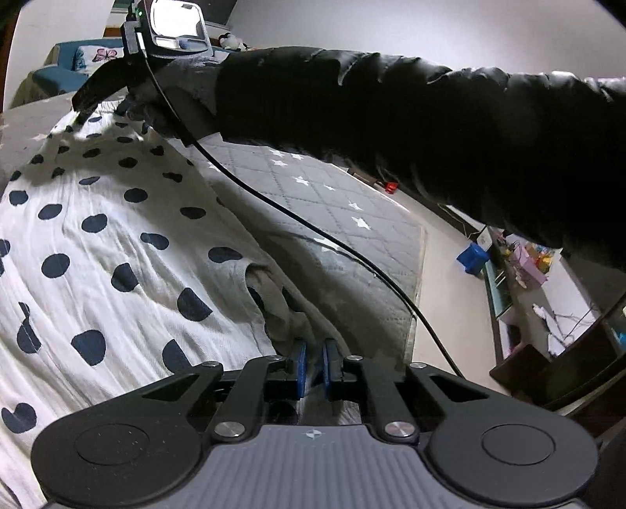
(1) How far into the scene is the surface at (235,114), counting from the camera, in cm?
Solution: I'd say 21.4 centimeters.
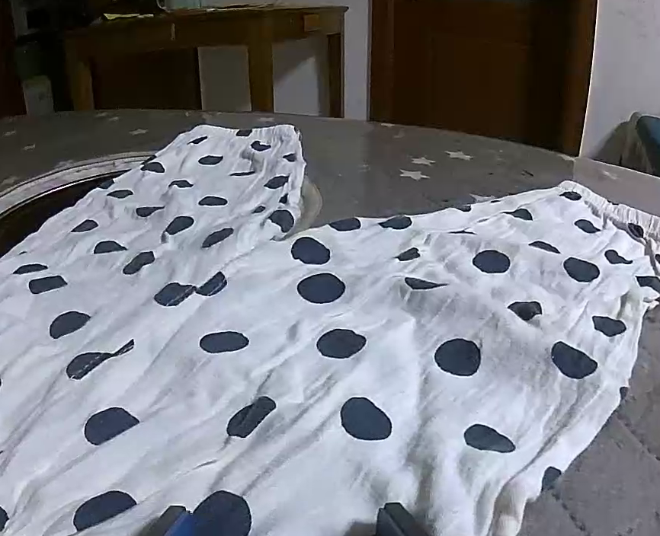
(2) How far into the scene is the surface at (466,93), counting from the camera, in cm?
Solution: I'd say 231.1 centimeters.
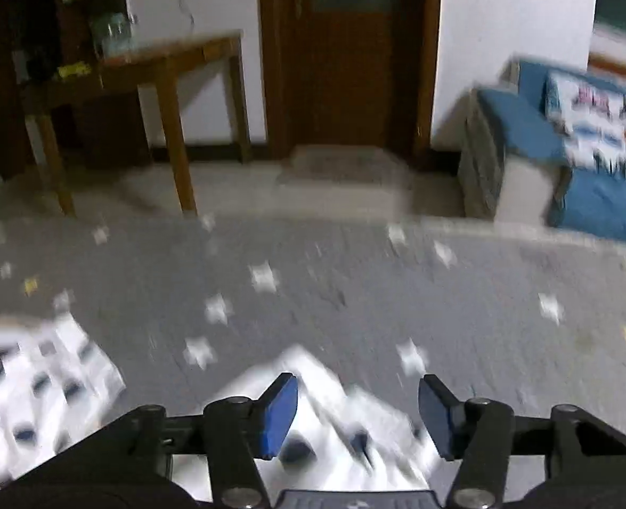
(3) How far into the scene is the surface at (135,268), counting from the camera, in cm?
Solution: I'd say 36.2 centimeters.
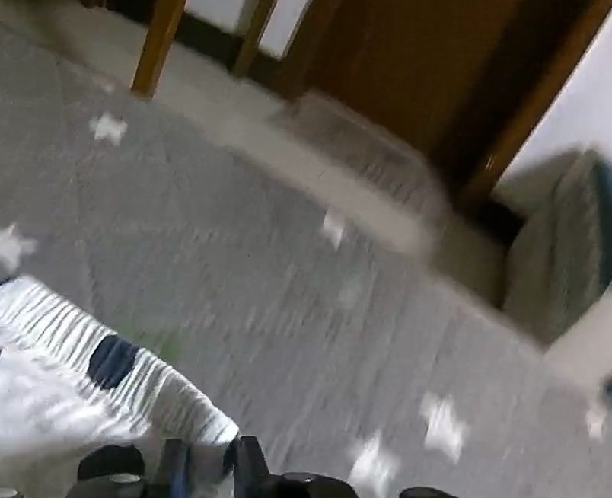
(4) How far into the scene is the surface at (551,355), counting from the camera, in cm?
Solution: I'd say 115.3 centimeters.
